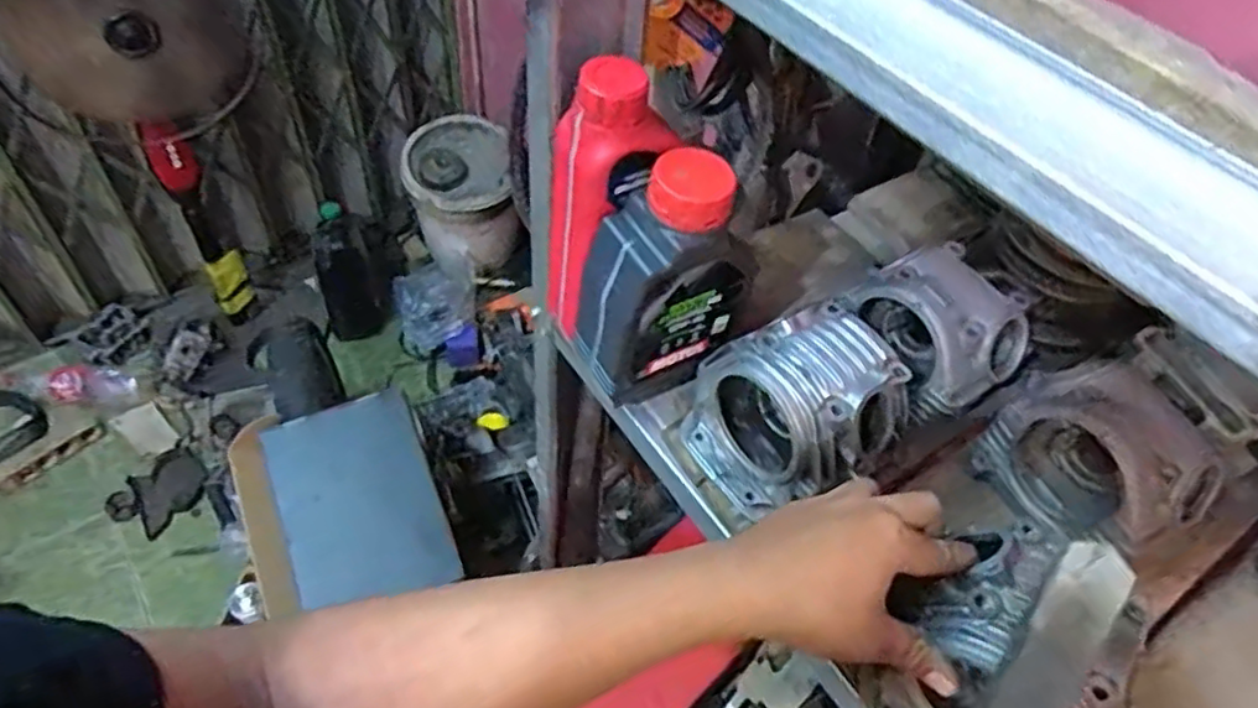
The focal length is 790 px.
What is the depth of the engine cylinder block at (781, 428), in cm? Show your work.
Opposite edges: (706, 477), (882, 337)
Actual size: about 16.3 cm
Size in pixels = sqrt((882 - 706)^2 + (477 - 337)^2) = 225 px
Distance from the camera = focal length * actual size / size in pixels = 790 * 16.3 / 225 = 57.2 cm
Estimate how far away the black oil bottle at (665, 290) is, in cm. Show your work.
Opposite edges: (715, 152), (615, 401)
Actual size: about 19.4 cm
Size in pixels = sqrt((715 - 615)^2 + (401 - 152)^2) = 268 px
Distance from the camera = focal length * actual size / size in pixels = 790 * 19.4 / 268 = 57.2 cm
